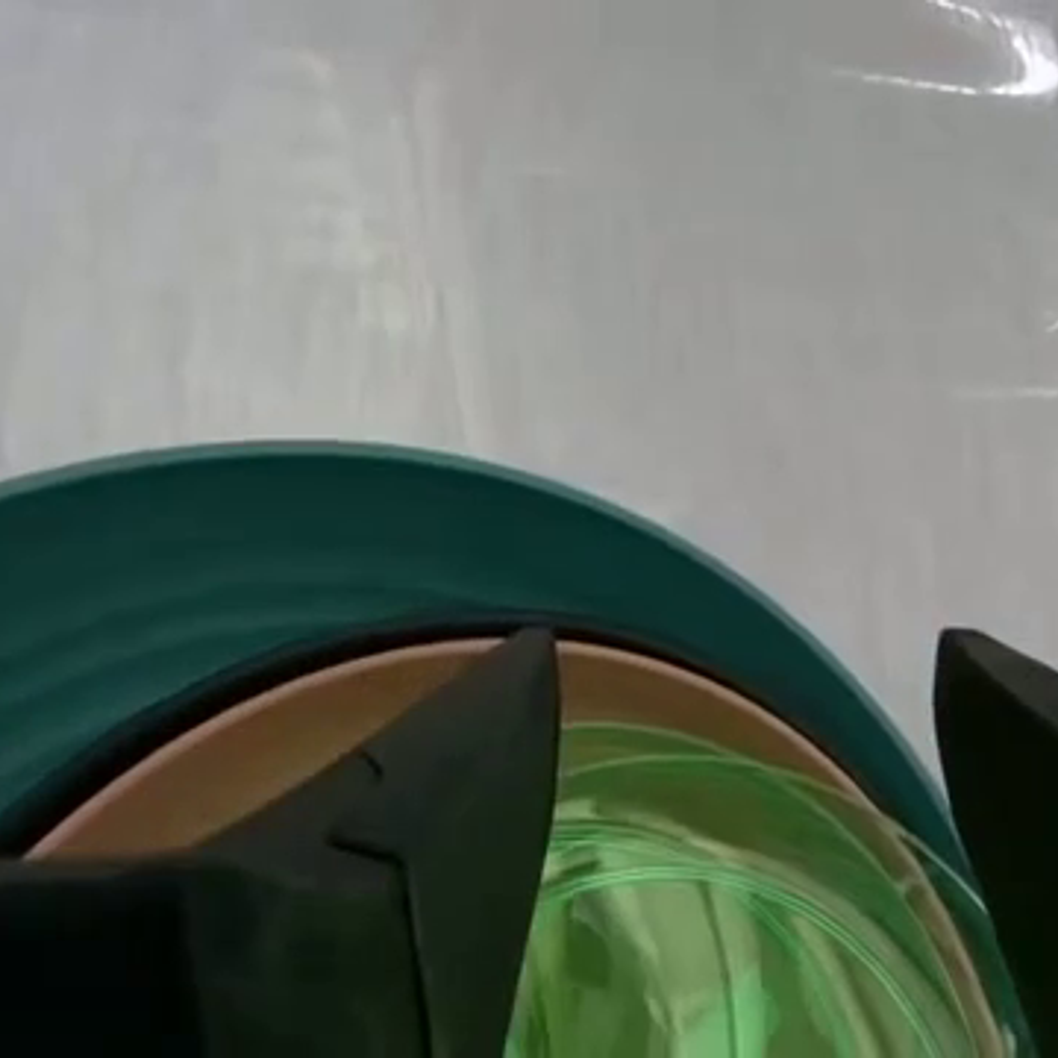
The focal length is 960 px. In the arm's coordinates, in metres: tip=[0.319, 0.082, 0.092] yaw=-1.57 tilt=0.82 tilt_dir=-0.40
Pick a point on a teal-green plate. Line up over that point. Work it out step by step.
Teal-green plate: at (168, 559)
Going straight down, the gripper lands at: (524, 793)
Offset right in the image ≈ -0.071 m
Offset up in the image ≈ 0.030 m
Image right, in the arm's axes = (cos(yaw), sin(yaw)) = (cos(-1.57), sin(-1.57)) = (0.001, -1.000)
Image up, in the arm's axes = (-sin(yaw), cos(yaw)) = (1.000, 0.001)
Move = offset right × image right + offset up × image up = -0.071 × (0.001, -1.000) + 0.030 × (1.000, 0.001) = (0.030, 0.071) m
New position = tip + move = (0.319, 0.082) + (0.030, 0.071) = (0.349, 0.153) m
Distance to move = √(0.030² + 0.071²) = 0.077 m
Lined up before the move (within 0.02 m)? 0.077 ≥ 0.02, so no
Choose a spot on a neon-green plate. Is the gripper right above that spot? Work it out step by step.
Neon-green plate: at (697, 880)
Going straight down, the gripper lands at: (524, 793)
Offset right in the image ≈ 0.028 m
Offset up in the image ≈ -0.018 m
Image right, in the arm's axes = (cos(yaw), sin(yaw)) = (cos(-1.57), sin(-1.57)) = (0.001, -1.000)
Image up, in the arm's axes = (-sin(yaw), cos(yaw)) = (1.000, 0.001)
Move = offset right × image right + offset up × image up = 0.028 × (0.001, -1.000) + (-0.018) × (1.000, 0.001) = (-0.018, -0.028) m
New position = tip + move = (0.319, 0.082) + (-0.018, -0.028) = (0.301, 0.054) m
Distance to move = √((-0.018)² + (-0.028)²) = 0.033 m
Lined up (within 0.02 m)? 0.033 ≥ 0.02, so no
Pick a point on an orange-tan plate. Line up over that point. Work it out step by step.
Orange-tan plate: at (697, 700)
Going straight down, the gripper lands at: (524, 793)
Offset right in the image ≈ 0.024 m
Offset up in the image ≈ 0.014 m
Image right, in the arm's axes = (cos(yaw), sin(yaw)) = (cos(-1.57), sin(-1.57)) = (0.001, -1.000)
Image up, in the arm's axes = (-sin(yaw), cos(yaw)) = (1.000, 0.001)
Move = offset right × image right + offset up × image up = 0.024 × (0.001, -1.000) + 0.014 × (1.000, 0.001) = (0.014, -0.024) m
New position = tip + move = (0.319, 0.082) + (0.014, -0.024) = (0.333, 0.058) m
Distance to move = √(0.014² + (-0.024)²) = 0.028 m
Lined up before the move (within 0.02 m)? 0.028 ≥ 0.02, so no
